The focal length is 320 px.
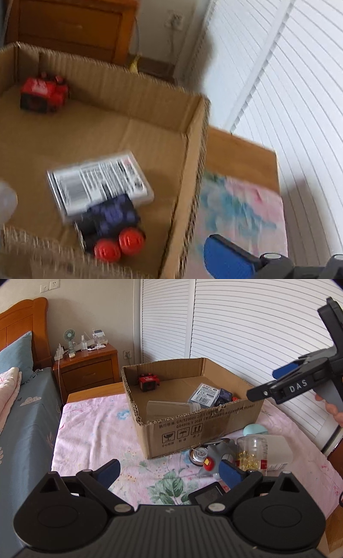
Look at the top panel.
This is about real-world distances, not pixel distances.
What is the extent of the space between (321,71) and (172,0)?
3.496 ft

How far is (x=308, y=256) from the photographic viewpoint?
446 mm

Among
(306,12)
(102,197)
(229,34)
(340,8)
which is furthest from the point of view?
(229,34)

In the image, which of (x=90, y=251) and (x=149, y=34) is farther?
(x=149, y=34)

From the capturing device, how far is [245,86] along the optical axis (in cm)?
80.8

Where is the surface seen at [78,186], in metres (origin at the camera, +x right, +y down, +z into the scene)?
(-0.082, 0.041, 0.276)

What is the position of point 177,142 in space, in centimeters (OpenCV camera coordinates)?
(0.7, 0.4, 39.3)

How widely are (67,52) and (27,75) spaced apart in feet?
2.681

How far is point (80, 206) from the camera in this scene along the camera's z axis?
0.261 m

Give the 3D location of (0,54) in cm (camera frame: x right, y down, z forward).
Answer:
(-19.6, -10.5, 33.2)

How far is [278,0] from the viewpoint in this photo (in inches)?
28.29

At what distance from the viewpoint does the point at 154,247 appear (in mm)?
268

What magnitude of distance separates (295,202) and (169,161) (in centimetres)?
28.2

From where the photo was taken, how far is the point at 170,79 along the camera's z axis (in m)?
1.649

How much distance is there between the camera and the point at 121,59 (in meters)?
1.174

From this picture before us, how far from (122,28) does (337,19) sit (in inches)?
30.94

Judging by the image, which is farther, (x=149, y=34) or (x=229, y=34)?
(x=149, y=34)

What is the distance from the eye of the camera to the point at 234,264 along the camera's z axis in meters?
0.109

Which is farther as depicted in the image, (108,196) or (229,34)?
(229,34)

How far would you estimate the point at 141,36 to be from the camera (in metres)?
1.514

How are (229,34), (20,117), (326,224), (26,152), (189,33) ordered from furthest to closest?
(189,33) > (229,34) > (326,224) > (20,117) > (26,152)

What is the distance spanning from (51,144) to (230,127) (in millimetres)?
607

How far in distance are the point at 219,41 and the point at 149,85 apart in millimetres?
908
